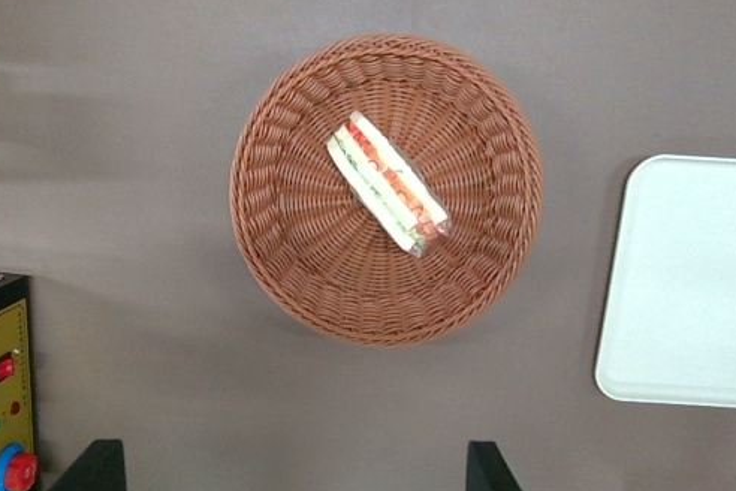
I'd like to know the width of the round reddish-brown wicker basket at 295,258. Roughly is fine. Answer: Approximately 29 cm
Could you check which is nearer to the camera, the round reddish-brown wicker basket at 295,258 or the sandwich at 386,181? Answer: The sandwich
